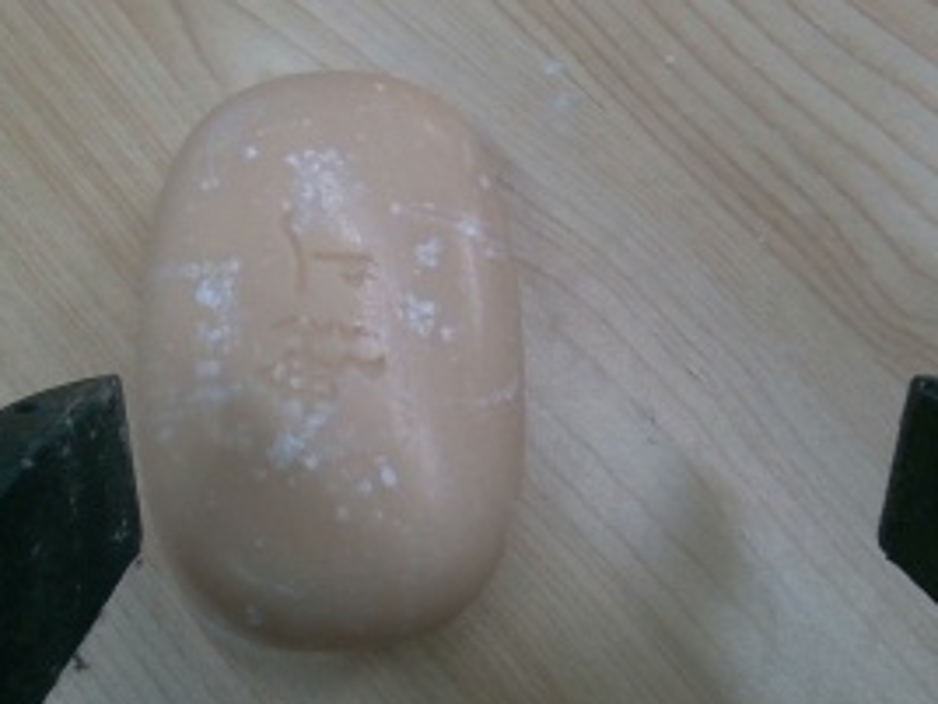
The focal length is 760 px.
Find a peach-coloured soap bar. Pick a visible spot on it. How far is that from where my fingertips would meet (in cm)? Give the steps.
Where the fingertips would meet: at (506, 404), depth ≈ 11.2 cm
Peach-coloured soap bar: at (330, 404), depth ≈ 10.2 cm
Ahead = object depth - fingertip depth = 10.2 - 11.2 = -1.0 cm
Right of the fingertips ≈ -2.4 cm
Down from the fingertips ≈ -0.1 cm
Total distance = √(ahead² + right² + down²) = √((-1.0)² + (-2.4)² + (-0.1)²) = 2.6 cm
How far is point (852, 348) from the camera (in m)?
0.13
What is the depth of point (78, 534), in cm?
7.8
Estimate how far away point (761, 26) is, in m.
0.15
